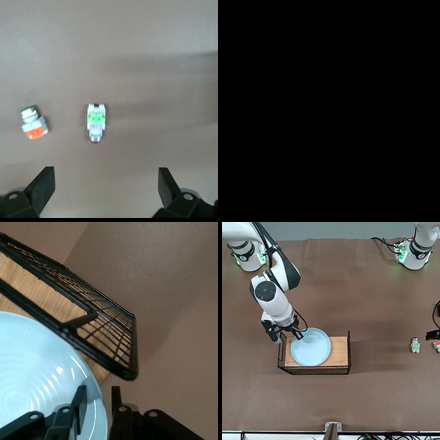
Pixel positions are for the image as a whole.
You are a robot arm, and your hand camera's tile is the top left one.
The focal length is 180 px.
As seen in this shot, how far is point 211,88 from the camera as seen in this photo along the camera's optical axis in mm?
401

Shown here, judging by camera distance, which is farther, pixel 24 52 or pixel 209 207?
pixel 24 52

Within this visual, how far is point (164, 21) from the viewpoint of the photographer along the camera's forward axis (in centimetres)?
35.2

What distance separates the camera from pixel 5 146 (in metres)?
0.391

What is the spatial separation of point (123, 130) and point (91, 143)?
0.081 m

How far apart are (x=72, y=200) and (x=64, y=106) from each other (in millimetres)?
248

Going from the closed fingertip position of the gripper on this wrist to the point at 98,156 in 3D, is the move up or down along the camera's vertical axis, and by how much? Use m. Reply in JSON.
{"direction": "down", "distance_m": 0.049}

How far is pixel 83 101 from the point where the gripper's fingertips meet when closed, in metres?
0.237

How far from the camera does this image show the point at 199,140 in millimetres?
437

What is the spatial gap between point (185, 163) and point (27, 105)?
0.407m

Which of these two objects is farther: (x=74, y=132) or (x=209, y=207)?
(x=74, y=132)

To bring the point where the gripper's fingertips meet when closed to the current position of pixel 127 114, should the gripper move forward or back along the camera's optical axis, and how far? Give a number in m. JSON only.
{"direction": "forward", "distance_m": 0.236}

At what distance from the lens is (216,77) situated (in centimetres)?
39.6

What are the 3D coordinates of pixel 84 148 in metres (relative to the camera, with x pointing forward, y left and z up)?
(0.412, 0.057, -0.092)

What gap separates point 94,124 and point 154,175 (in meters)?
0.223

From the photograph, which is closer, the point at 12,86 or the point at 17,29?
the point at 17,29

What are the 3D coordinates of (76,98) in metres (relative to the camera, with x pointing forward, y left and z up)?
(0.378, 0.068, 0.023)

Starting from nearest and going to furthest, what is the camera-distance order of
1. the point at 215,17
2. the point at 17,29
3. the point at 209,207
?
the point at 209,207 → the point at 17,29 → the point at 215,17

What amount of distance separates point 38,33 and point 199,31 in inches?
12.86

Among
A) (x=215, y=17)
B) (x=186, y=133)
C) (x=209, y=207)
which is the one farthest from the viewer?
(x=186, y=133)

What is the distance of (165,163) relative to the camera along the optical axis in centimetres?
44.6

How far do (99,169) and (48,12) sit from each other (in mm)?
352

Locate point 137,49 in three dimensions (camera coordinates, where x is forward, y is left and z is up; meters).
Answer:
(0.362, -0.058, 0.122)

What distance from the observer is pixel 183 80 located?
390 millimetres

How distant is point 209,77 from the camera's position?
39.4 centimetres

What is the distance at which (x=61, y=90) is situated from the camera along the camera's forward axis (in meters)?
0.370

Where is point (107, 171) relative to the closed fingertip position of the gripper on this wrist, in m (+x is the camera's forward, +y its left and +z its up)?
(0.270, 0.002, -0.089)
